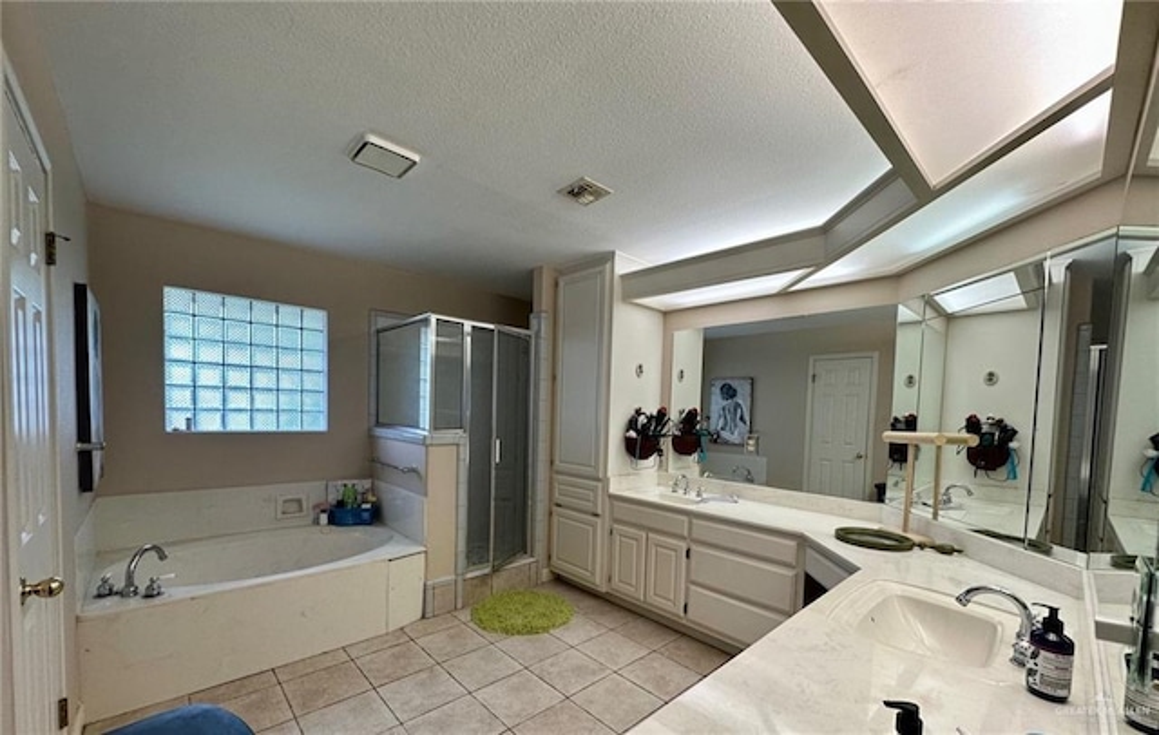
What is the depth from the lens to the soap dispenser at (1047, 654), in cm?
93.2
